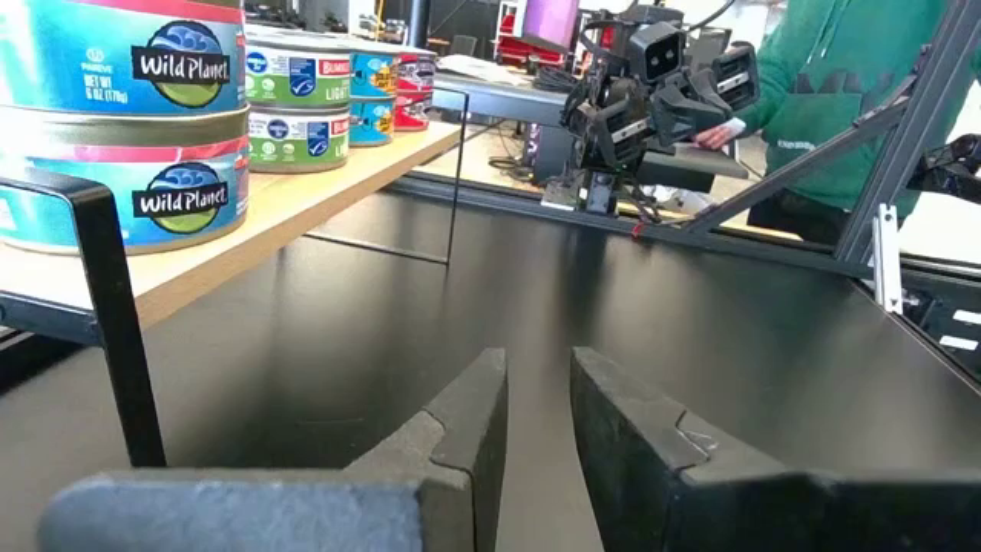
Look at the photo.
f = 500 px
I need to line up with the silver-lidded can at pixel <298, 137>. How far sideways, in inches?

left 4.5

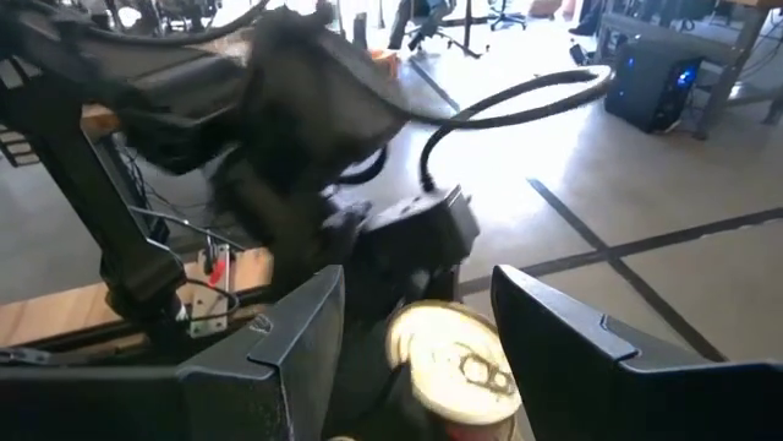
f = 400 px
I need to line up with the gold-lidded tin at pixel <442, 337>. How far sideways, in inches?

right 0.8

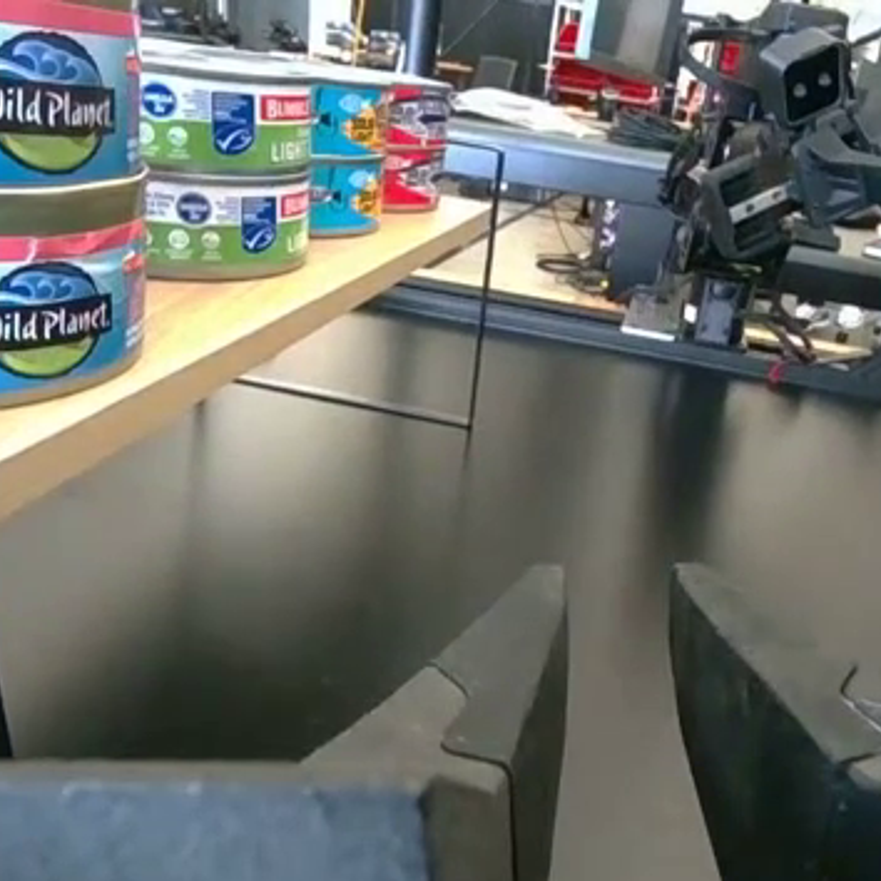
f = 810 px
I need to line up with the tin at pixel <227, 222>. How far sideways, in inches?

left 4.5

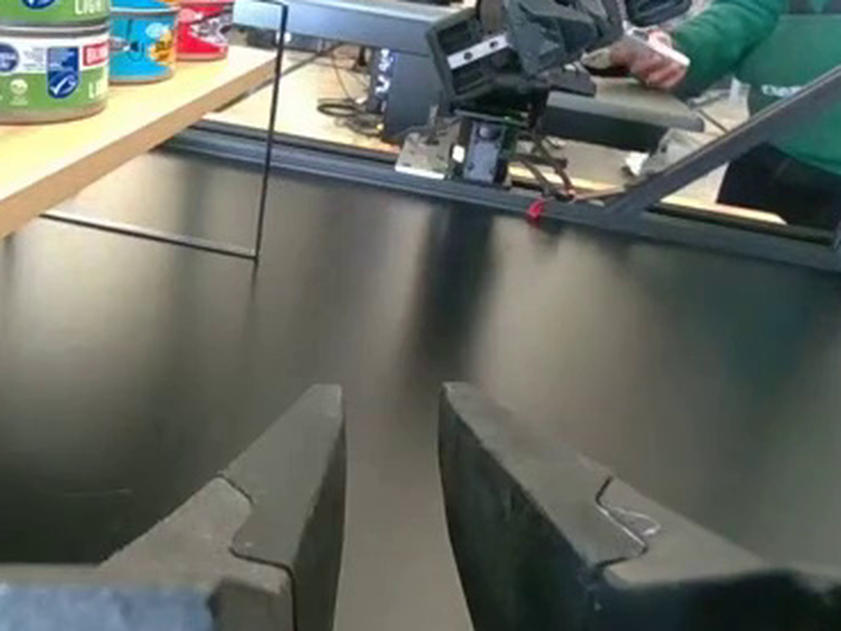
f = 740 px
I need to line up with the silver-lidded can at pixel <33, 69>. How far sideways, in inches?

left 4.5

